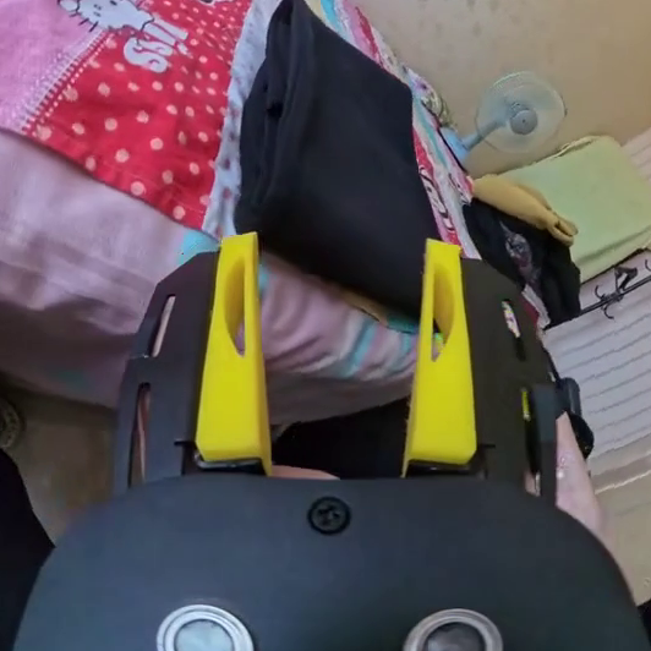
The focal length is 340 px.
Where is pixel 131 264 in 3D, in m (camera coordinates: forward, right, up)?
(0.152, -0.094, 0.025)

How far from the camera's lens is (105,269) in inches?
5.67

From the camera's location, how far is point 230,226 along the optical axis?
0.656 feet

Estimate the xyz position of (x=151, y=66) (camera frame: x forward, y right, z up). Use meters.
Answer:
(0.173, -0.123, 0.165)

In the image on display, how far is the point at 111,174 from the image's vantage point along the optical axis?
14.2 centimetres

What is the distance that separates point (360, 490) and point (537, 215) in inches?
40.49

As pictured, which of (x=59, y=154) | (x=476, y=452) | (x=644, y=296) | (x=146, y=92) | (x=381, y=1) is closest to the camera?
(x=476, y=452)

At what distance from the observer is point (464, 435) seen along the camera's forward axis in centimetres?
7.0

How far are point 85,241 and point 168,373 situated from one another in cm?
10.1

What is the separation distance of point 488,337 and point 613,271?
7.698 ft

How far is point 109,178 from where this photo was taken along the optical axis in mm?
141

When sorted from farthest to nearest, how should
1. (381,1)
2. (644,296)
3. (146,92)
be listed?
1. (644,296)
2. (381,1)
3. (146,92)

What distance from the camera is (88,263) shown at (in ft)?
0.452

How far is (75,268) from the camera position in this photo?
134 millimetres

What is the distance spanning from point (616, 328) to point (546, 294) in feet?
4.177

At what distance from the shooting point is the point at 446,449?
0.226 ft

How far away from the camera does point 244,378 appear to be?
0.263 ft

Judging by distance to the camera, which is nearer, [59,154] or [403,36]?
[59,154]

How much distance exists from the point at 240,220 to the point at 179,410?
0.153 metres

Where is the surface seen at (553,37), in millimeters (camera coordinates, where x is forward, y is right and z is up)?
(1083, 1158, 1372)

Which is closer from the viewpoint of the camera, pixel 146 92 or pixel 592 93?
pixel 146 92

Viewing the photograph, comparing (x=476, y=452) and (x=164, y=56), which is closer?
(x=476, y=452)

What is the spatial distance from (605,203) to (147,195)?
231.4 cm
